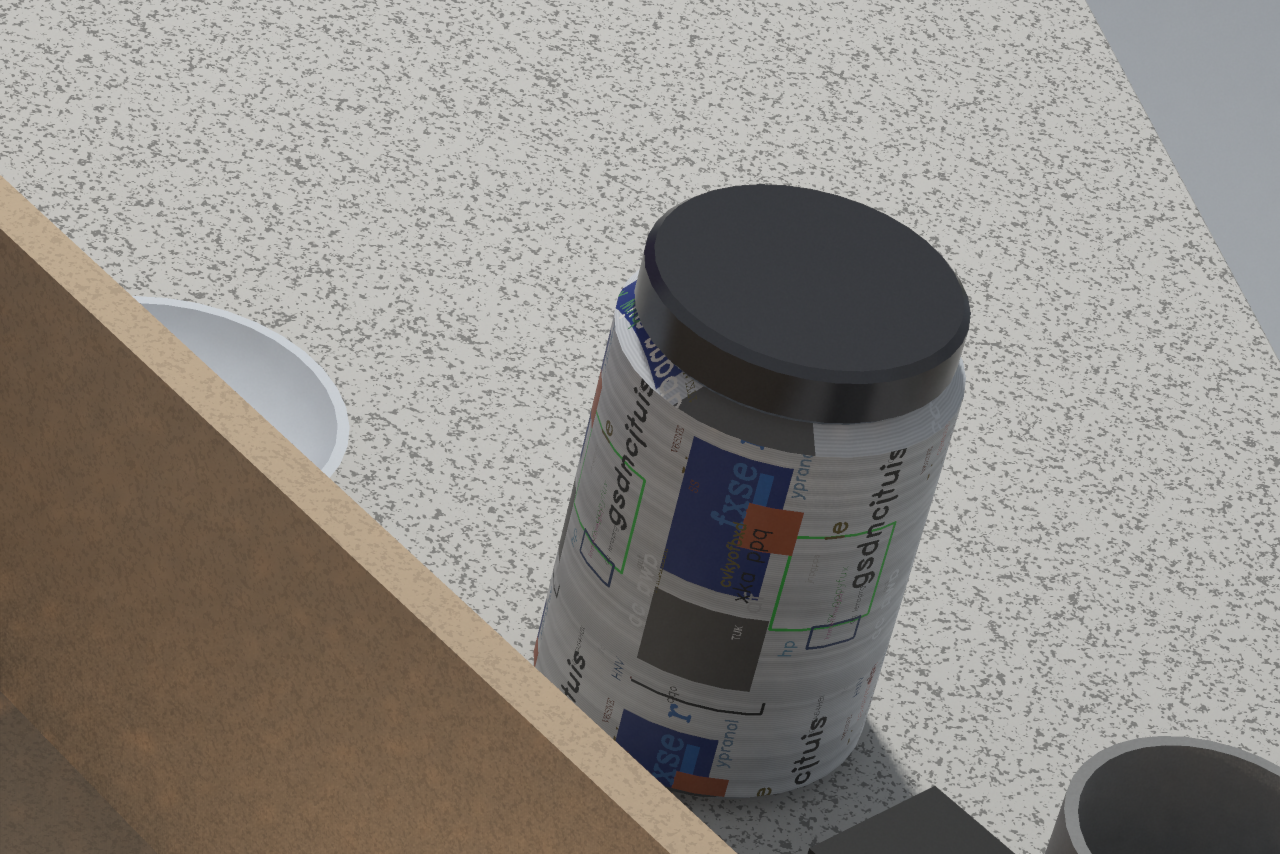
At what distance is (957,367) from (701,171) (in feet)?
0.896

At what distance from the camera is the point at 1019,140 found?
1.268 metres

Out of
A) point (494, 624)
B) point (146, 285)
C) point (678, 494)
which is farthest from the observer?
point (146, 285)

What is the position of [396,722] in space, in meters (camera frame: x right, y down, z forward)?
(-0.049, 0.060, 0.856)

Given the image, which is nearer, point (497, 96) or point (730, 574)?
point (730, 574)

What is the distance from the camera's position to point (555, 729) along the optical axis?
82.1 cm

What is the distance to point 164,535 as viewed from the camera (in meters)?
0.902

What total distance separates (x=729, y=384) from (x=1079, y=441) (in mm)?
241

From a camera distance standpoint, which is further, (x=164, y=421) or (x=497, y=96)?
(x=497, y=96)

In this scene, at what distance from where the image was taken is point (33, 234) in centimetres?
91.8

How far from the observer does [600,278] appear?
1.165 m

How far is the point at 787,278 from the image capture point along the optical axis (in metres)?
0.950

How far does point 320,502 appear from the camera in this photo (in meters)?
0.863

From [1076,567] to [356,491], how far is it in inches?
7.49

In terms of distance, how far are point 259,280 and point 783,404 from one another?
24.7 centimetres

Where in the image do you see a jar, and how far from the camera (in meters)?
(754,486), 0.938 meters

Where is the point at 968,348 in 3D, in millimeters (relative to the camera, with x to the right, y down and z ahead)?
(91, -22, 1174)

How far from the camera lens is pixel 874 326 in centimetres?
94.2
